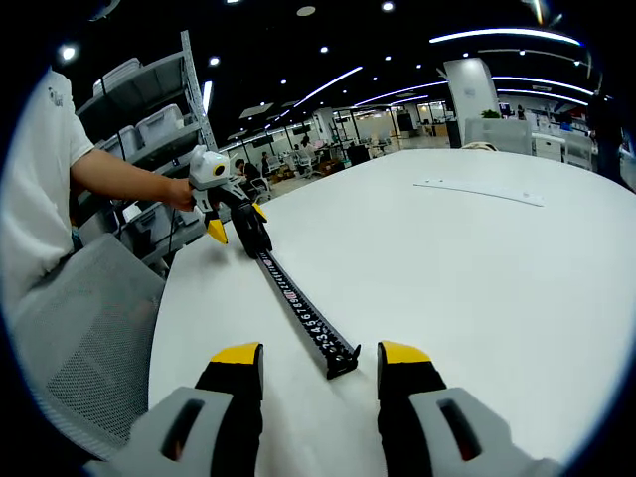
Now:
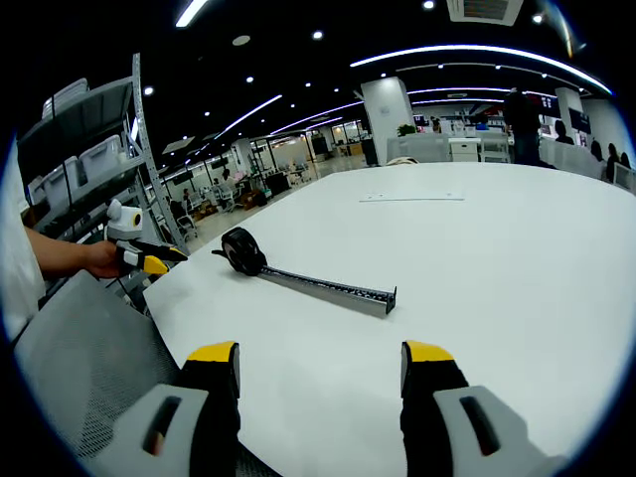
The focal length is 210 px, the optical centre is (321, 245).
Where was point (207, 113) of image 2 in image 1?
[283, 81]
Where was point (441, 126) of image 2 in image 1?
[526, 118]
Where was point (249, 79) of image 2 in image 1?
[324, 50]
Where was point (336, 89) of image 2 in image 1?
[418, 65]
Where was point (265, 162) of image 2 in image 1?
[349, 133]
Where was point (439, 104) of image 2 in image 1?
[524, 95]
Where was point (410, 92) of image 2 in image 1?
[495, 78]
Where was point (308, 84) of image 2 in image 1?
[388, 58]
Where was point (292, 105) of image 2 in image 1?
[374, 78]
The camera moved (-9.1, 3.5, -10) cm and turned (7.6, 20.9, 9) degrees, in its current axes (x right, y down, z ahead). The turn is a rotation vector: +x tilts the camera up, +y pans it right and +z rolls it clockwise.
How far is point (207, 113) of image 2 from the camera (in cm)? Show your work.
In image 1: (283, 81)
Lens distortion: too large to triangulate
Estimated depth ≈ 351.3 cm
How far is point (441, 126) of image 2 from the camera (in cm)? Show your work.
In image 1: (526, 118)
Lens distortion: too large to triangulate
Estimated depth ≈ 396.5 cm
